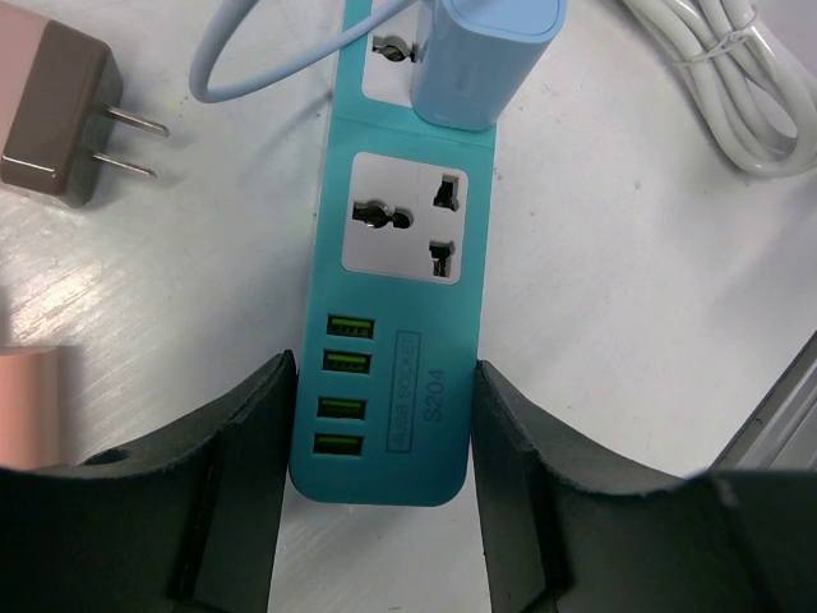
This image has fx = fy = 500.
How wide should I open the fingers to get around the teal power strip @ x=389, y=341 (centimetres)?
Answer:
4.7
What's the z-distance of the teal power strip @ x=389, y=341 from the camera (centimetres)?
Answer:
13.5
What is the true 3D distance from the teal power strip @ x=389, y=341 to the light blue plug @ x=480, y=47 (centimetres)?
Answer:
7.4
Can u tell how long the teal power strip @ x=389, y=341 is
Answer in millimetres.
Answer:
107
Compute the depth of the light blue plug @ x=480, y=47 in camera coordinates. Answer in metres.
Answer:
0.108
